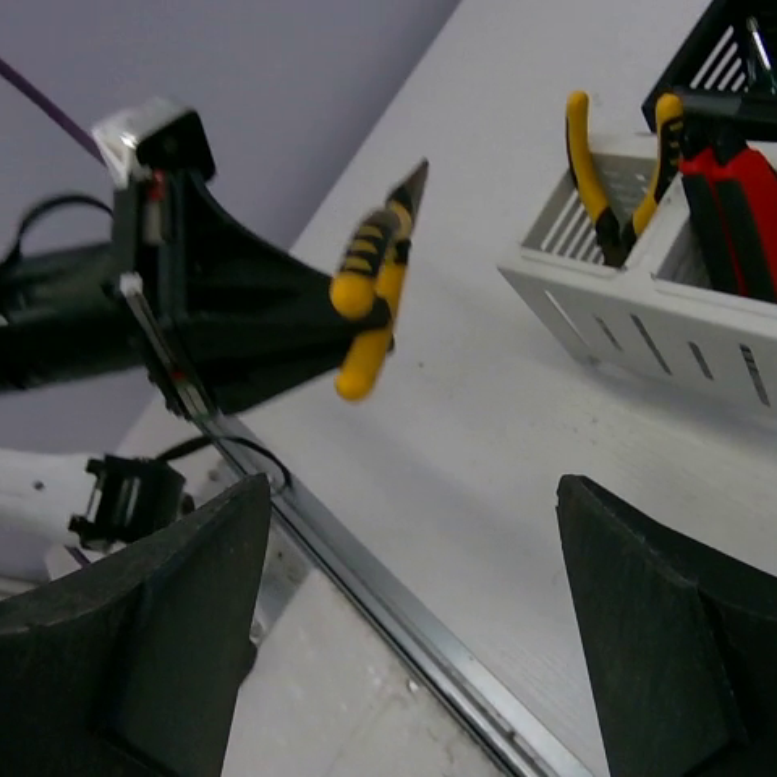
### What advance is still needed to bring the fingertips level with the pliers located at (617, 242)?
Roughly 25.8 centimeters

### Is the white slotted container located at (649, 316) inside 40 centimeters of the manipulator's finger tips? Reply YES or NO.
YES

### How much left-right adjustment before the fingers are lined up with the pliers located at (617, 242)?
Right 13.1 centimeters

